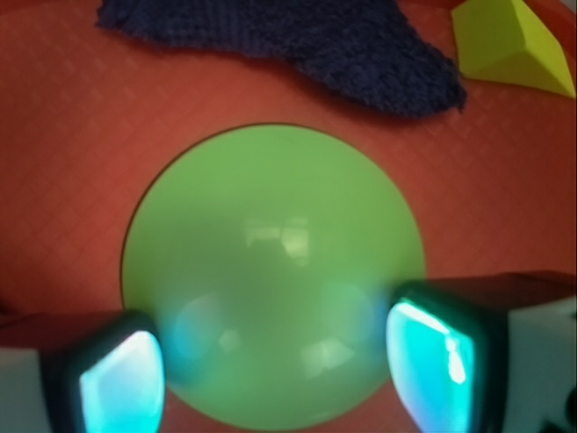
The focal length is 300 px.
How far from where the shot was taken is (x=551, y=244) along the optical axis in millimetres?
106

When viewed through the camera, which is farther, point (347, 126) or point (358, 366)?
point (347, 126)

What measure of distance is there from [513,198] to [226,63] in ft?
0.383

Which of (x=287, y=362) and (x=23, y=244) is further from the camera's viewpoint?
(x=23, y=244)

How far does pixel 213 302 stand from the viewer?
0.064m

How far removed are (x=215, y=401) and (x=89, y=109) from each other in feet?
0.327

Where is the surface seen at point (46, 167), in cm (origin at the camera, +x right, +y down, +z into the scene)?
(-7.8, -1.8, 9.7)

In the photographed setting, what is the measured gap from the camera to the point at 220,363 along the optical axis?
0.209 ft

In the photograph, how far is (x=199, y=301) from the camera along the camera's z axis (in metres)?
0.064

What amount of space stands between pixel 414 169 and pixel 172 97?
0.088 meters

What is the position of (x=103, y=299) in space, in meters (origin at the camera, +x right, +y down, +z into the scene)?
(-0.056, 0.026, 0.095)

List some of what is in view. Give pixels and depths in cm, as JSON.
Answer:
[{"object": "green button", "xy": [271, 270], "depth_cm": 6.5}]

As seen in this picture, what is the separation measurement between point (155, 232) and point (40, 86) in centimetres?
8.4

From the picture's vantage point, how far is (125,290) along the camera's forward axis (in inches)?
2.56

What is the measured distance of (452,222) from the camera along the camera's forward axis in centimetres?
10.3

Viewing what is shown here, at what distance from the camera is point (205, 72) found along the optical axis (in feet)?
0.335

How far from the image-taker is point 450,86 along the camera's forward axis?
92mm
